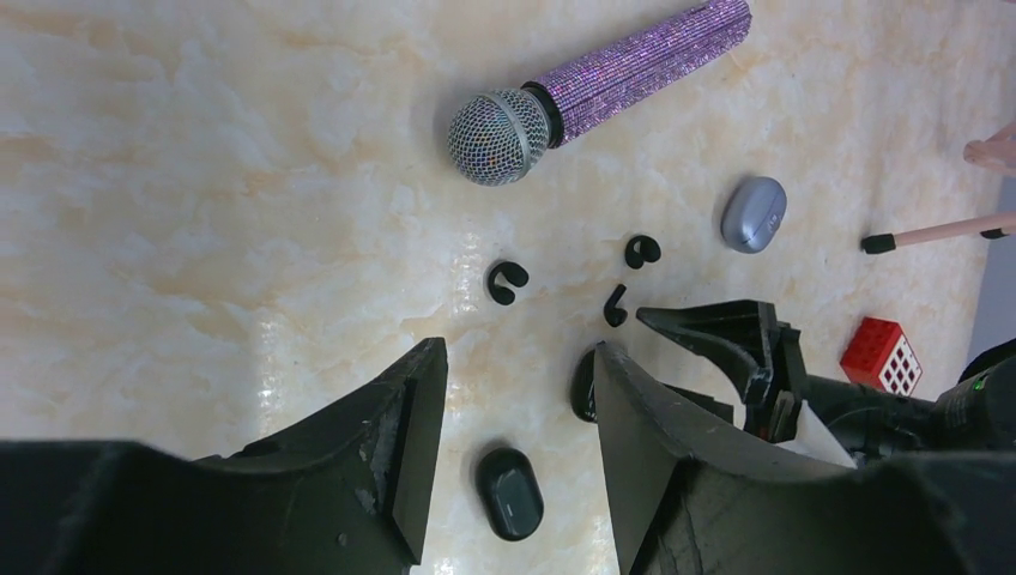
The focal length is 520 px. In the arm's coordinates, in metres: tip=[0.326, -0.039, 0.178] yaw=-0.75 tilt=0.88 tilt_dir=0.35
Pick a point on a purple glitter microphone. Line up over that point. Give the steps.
Purple glitter microphone: at (516, 122)
Spot straight below the gripper: (375, 293)
Gap right in the image ≈ 0.061 m
Gap up in the image ≈ 0.090 m
Image right, in the arm's axes = (cos(yaw), sin(yaw)) = (cos(-0.75), sin(-0.75)) = (0.732, -0.682)
Image up, in the arm's axes = (-sin(yaw), cos(yaw)) = (0.682, 0.732)
Move = gap right * image right + gap up * image up = 0.061 * (0.732, -0.682) + 0.090 * (0.682, 0.732) = (0.106, 0.024) m
Goal = tip + move = (0.326, -0.039) + (0.106, 0.024) = (0.432, -0.015) m
Length of the move = sqrt(0.106^2 + 0.024^2) = 0.109 m
Already lined up (within 0.02 m)? 0.109 >= 0.02, so no
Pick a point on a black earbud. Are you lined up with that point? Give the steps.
Black earbud: at (506, 268)
Spot straight below the gripper: (375, 293)
Gap right in the image ≈ 0.079 m
Gap up in the image ≈ 0.012 m
Image right, in the arm's axes = (cos(yaw), sin(yaw)) = (cos(-0.75), sin(-0.75)) = (0.732, -0.682)
Image up, in the arm's axes = (-sin(yaw), cos(yaw)) = (0.682, 0.732)
Move = gap right * image right + gap up * image up = 0.079 * (0.732, -0.682) + 0.012 * (0.682, 0.732) = (0.066, -0.045) m
Goal = tip + move = (0.326, -0.039) + (0.066, -0.045) = (0.392, -0.084) m
Length of the move = sqrt(0.066^2 + (-0.045)^2) = 0.080 m
Lined up (within 0.02 m)? 0.080 >= 0.02, so no
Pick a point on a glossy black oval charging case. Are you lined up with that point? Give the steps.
Glossy black oval charging case: at (506, 478)
Spot straight below the gripper: (375, 293)
Gap right in the image ≈ 0.076 m
Gap up in the image ≈ -0.122 m
Image right, in the arm's axes = (cos(yaw), sin(yaw)) = (cos(-0.75), sin(-0.75)) = (0.732, -0.682)
Image up, in the arm's axes = (-sin(yaw), cos(yaw)) = (0.682, 0.732)
Move = gap right * image right + gap up * image up = 0.076 * (0.732, -0.682) + (-0.122) * (0.682, 0.732) = (-0.028, -0.141) m
Goal = tip + move = (0.326, -0.039) + (-0.028, -0.141) = (0.298, -0.180) m
Length of the move = sqrt((-0.028)^2 + (-0.141)^2) = 0.144 m
Lined up (within 0.02 m)? 0.144 >= 0.02, so no
